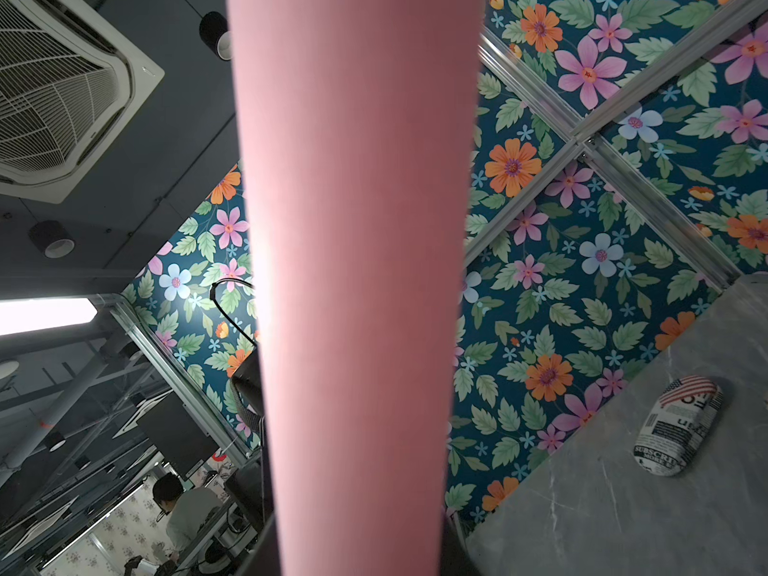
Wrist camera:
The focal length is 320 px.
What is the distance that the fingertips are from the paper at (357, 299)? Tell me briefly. The paper is 62 mm away.
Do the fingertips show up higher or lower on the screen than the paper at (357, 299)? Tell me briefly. In the image, the fingertips appear lower than the paper at (357, 299).
